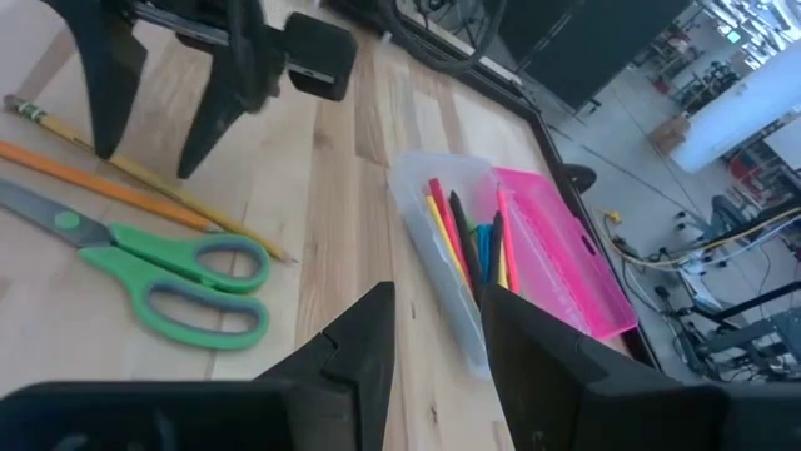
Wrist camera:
Direction to move the gripper sideways, away from the scissors seen at <157, 264>: right.
Relative to the orange pencil seen at <40, 163>, the gripper is on the right.
Toward the orange pencil seen at <40, 163>, the scissors seen at <157, 264> must move in the image in this vertical direction: up.
